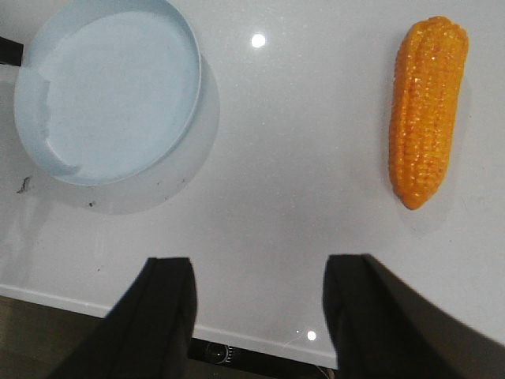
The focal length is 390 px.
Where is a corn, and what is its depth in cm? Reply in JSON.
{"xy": [434, 49], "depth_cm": 26.5}
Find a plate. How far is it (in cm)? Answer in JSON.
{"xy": [107, 84], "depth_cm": 36.3}
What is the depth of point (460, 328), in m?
0.075
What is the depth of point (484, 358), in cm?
6.7
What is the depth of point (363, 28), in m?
0.324
